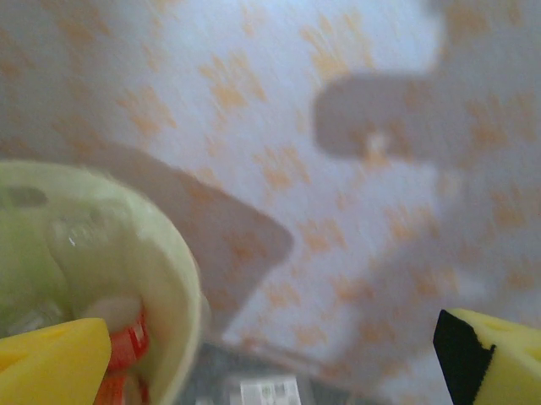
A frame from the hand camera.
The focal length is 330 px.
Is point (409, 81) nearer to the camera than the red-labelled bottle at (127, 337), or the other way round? point (409, 81)
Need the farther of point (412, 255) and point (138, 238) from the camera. point (412, 255)
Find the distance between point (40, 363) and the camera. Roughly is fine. around 70 millimetres
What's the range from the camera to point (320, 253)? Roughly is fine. around 387 millimetres
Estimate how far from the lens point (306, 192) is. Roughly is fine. around 340 millimetres
